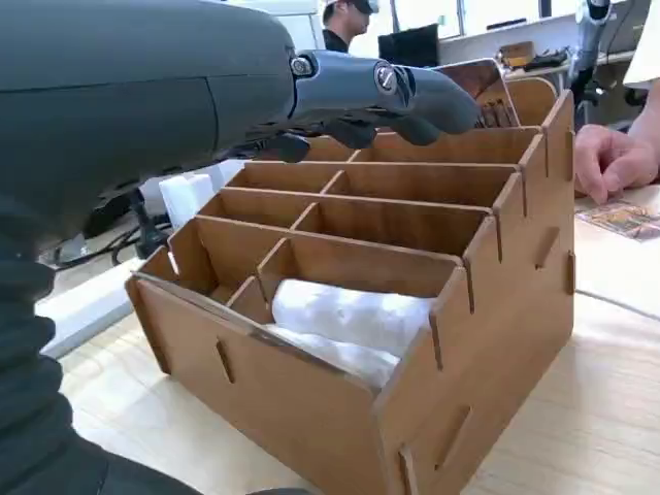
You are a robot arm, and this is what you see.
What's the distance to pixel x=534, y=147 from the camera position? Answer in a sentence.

The camera sees pixel x=534, y=147 at a depth of 17.9 centimeters.

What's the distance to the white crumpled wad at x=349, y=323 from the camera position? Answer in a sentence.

The camera sees the white crumpled wad at x=349, y=323 at a depth of 18.2 centimeters.

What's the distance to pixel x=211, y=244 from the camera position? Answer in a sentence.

The camera sees pixel x=211, y=244 at a depth of 29.1 centimeters.

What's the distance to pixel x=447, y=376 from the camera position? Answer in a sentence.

The camera sees pixel x=447, y=376 at a depth of 15.3 centimeters.

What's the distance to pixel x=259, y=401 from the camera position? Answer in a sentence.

The camera sees pixel x=259, y=401 at a depth of 19.8 centimeters.

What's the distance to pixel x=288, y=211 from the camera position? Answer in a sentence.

The camera sees pixel x=288, y=211 at a depth of 25.6 centimeters.

